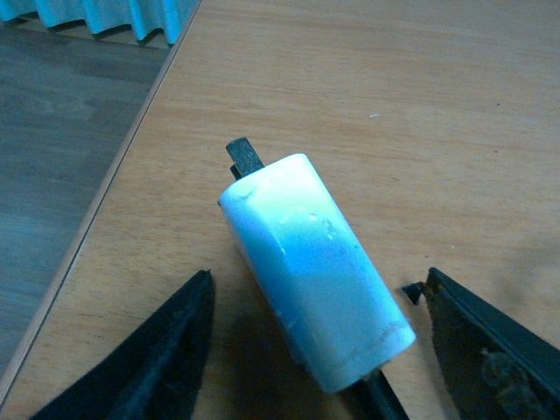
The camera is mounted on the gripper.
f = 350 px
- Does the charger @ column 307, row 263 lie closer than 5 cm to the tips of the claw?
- yes
